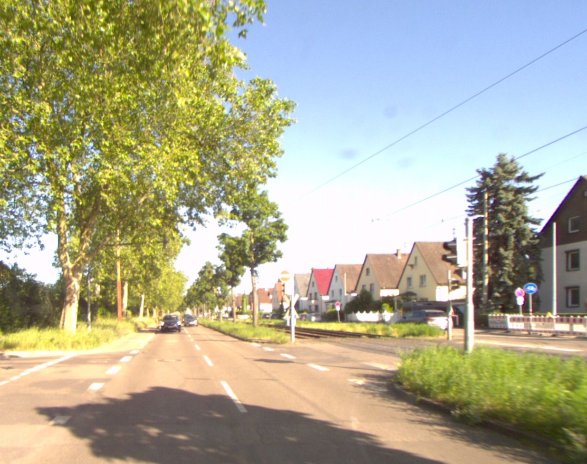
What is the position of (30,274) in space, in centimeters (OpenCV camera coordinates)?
(-1918, 263, 2816)

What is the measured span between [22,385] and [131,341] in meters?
14.7

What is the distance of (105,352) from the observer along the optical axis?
1660cm

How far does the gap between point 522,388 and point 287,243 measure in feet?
78.5

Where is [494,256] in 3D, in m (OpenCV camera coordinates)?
(15.22, 2.45, 40.93)

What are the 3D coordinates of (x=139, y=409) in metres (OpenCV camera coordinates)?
(-2.55, 2.95, 6.60)

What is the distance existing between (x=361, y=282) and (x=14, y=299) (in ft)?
196

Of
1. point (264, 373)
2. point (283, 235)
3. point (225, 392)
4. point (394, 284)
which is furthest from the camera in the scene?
point (394, 284)

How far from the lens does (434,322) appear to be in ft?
93.9

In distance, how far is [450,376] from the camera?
8296 mm

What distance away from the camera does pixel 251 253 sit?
2962 cm

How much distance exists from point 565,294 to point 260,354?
1261 inches

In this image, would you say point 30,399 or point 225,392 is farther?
point 225,392

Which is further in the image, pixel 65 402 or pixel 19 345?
pixel 19 345

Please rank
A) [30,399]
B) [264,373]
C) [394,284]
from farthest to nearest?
1. [394,284]
2. [264,373]
3. [30,399]

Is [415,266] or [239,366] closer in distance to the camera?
[239,366]

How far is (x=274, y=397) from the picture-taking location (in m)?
8.25

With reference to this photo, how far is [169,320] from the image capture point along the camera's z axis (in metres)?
36.8

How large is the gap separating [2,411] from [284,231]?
23422 mm

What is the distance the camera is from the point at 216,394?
8.31 metres

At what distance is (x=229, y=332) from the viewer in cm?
3176

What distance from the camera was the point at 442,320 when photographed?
28428 millimetres

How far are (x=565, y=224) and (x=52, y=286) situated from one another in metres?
43.5
